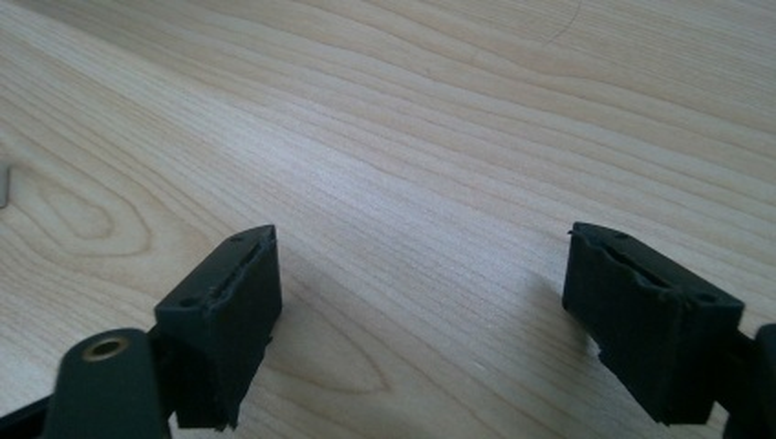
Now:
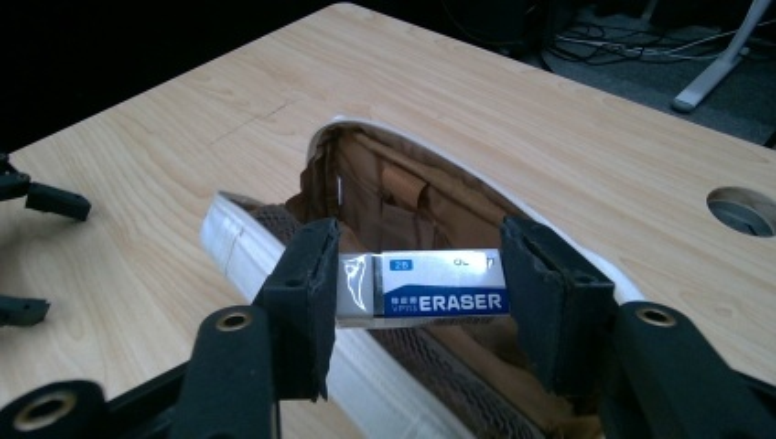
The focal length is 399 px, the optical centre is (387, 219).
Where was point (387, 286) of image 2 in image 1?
moved
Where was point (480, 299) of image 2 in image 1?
moved
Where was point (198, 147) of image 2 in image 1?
out of view
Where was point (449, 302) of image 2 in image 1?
moved
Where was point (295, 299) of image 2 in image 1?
on the gripper
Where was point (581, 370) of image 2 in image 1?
on the gripper
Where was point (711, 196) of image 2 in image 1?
out of view
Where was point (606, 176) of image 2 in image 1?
out of view
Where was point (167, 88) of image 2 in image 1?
out of view
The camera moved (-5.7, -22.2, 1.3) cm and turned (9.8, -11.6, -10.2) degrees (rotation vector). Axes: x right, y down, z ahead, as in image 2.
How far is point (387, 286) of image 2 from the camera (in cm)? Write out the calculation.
In image 1: it moved, so can't triangulate
Depth by eye ~ 8.7 cm
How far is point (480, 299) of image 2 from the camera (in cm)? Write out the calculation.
In image 1: it moved, so can't triangulate
Depth by eye ~ 8.7 cm
